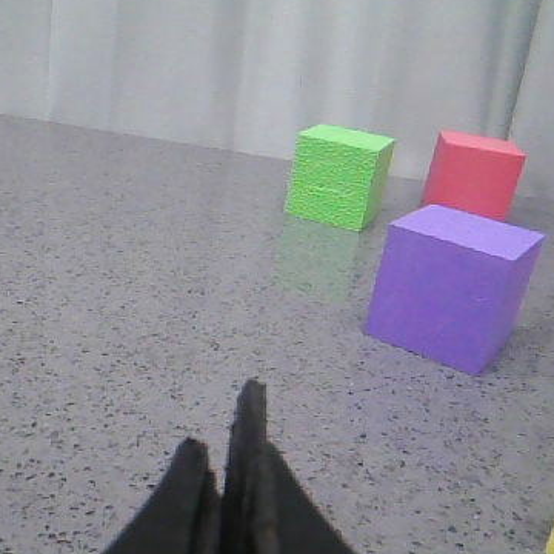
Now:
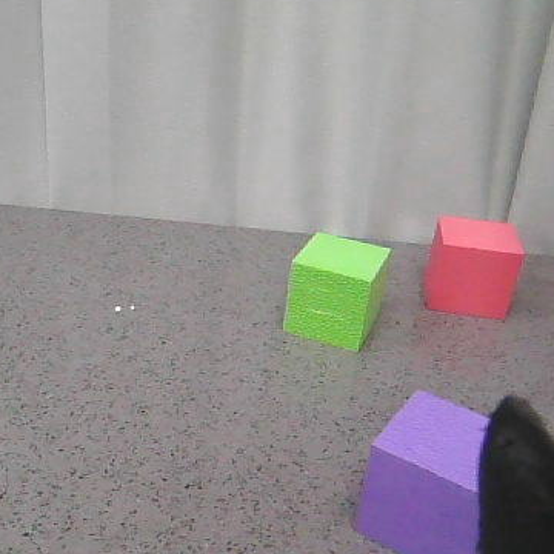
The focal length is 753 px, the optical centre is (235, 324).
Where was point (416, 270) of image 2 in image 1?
[412, 195]
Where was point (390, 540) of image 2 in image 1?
[401, 337]
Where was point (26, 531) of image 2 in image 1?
[21, 301]
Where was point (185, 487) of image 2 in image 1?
[187, 291]
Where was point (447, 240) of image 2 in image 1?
[449, 141]
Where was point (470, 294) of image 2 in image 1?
[470, 199]
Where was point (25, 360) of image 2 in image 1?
[19, 202]
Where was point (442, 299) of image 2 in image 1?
[442, 204]
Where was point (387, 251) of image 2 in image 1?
[392, 139]
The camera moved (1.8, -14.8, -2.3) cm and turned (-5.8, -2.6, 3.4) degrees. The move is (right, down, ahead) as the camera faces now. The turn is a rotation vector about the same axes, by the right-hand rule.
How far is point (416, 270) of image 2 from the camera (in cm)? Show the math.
Match in image 1: (412, 195)
Lens distortion: small
With the camera's turn undone = (412, 195) rotated by (5.8, 2.6, -3.4) degrees = (443, 101)
Parallax in y = 101 - 270 = -169 px
Pixels from centre = 101 - 324 = -223 px
Depth = (focal length * move down - pixels from centre * move ahead) / parallax = (753 * (-14.8) - (-223) * (-2.3)) / (-169) = (-11144.4 - 512.9) / (-169) = -11657.3 / (-169) = 69.0 cm
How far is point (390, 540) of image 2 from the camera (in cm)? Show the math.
Match in image 1: (401, 337)
Lens distortion: small
With the camera's turn undone = (401, 337) rotated by (5.8, 2.6, -3.4) degrees = (436, 249)
Parallax in y = 249 - 540 = -291 px
Pixels from centre = 249 - 324 = -75 px
Depth = (focal length * move down - pixels from centre * move ahead) / parallax = (753 * (-14.8) - (-75) * (-2.3)) / (-291) = (-11144.4 - 172.5) / (-291) = -11316.9 / (-291) = 38.9 cm
